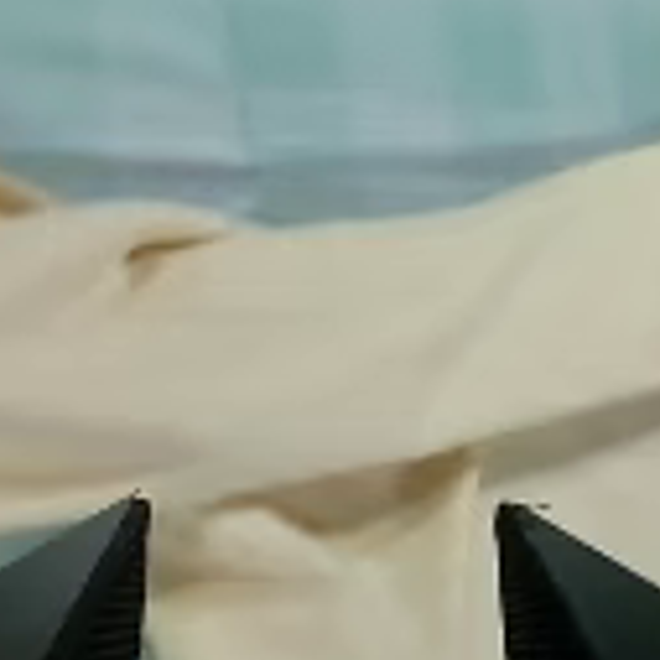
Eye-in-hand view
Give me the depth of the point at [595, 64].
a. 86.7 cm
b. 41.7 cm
b

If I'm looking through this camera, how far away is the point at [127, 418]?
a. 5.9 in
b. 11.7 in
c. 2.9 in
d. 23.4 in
b

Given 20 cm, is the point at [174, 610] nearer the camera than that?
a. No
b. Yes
a

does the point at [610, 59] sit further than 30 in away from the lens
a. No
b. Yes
a

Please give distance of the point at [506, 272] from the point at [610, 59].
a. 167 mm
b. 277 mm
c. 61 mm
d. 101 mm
d

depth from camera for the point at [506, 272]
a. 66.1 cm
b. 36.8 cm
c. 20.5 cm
b

